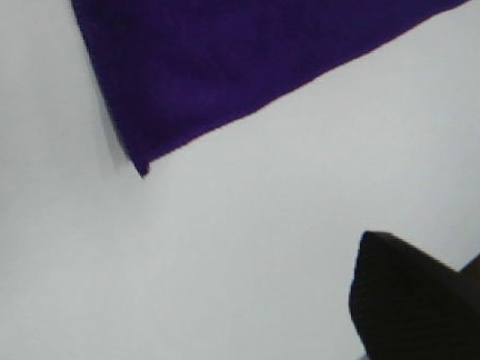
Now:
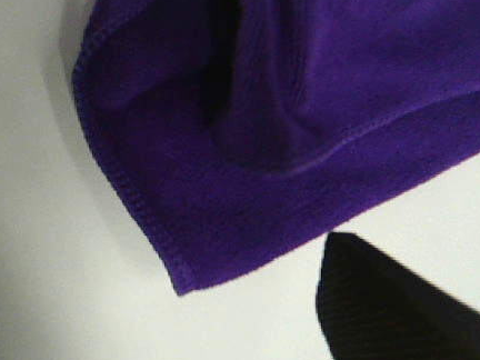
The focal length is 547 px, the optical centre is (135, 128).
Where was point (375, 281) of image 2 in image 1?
on the gripper
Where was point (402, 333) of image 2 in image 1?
on the gripper
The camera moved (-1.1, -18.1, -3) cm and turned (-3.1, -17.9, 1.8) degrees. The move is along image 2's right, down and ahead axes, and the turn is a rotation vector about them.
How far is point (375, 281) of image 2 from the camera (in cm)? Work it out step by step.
Match in image 1: it moves with the camera, so can't triangulate
Depth ≈ 9.8 cm
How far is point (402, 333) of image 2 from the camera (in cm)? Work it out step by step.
Match in image 1: it moves with the camera, so can't triangulate
Depth ≈ 8.9 cm
